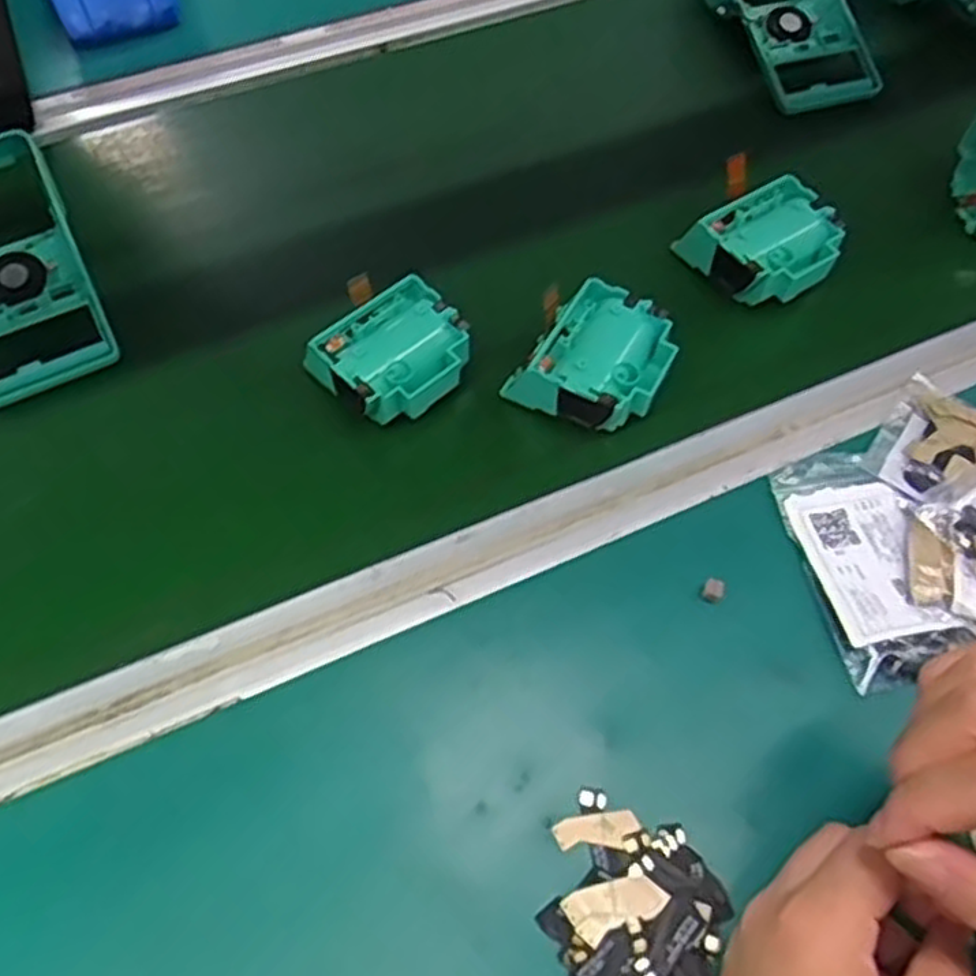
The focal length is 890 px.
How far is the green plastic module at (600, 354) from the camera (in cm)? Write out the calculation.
Edges: (623, 288), (556, 418)
Actual size ≈ 8.1 cm
Size in pixels = √((623 − 556)² + (418 − 288)²) = 146 px
Depth = focal length × actual size ÷ size in pixels = 890 × 8.1 ÷ 146 = 49.4 cm
